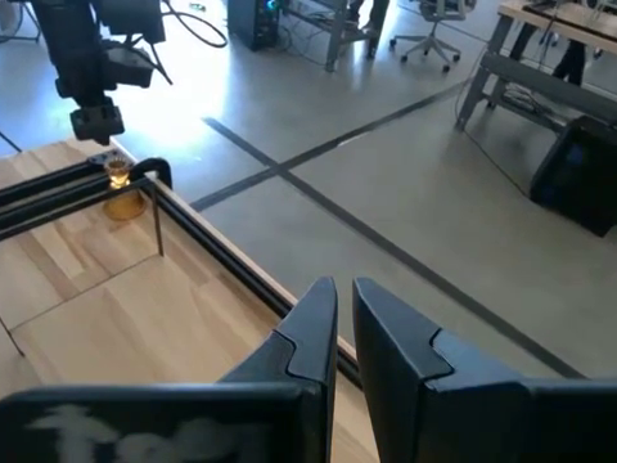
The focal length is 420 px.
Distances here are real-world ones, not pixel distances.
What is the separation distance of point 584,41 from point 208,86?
230.8 cm

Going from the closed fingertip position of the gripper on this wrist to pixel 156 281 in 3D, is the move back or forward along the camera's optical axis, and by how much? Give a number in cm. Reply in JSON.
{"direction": "forward", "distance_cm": 50.2}

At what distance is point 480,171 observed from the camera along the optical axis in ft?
8.56

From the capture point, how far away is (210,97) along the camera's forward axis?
2825 mm

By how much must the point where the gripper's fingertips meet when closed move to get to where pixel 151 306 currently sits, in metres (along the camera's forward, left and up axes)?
(0.457, 0.224, -0.084)

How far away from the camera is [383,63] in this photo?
368.0cm

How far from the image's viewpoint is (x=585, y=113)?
2336 millimetres

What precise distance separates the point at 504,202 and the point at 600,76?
65.16 inches

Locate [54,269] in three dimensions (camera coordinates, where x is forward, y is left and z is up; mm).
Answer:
(607, 369, -55)

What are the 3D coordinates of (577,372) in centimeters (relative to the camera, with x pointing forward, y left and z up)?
(163.6, -106.9, -55.8)

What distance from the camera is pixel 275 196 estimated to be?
214.3cm

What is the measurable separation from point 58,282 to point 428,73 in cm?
367.3

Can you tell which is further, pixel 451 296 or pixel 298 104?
pixel 298 104

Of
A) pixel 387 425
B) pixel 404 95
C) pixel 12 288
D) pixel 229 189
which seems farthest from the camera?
pixel 404 95

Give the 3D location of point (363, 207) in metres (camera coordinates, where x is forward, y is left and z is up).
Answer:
(2.180, -0.285, 0.125)

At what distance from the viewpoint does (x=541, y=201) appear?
2.44 metres

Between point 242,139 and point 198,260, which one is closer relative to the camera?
point 198,260

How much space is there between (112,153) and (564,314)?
1.93 meters

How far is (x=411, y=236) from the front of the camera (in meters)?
2.08

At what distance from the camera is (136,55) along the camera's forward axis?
1.720 ft

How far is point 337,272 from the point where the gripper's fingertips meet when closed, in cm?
172.5

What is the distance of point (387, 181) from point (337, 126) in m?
0.61

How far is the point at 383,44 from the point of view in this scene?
406.3 cm

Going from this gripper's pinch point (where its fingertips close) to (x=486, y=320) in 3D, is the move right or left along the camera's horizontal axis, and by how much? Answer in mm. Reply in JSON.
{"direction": "right", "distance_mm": 743}

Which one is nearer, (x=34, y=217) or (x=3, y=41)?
(x=34, y=217)

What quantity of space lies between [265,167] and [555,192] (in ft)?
5.43

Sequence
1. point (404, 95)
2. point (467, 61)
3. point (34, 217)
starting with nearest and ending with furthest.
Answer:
1. point (34, 217)
2. point (404, 95)
3. point (467, 61)
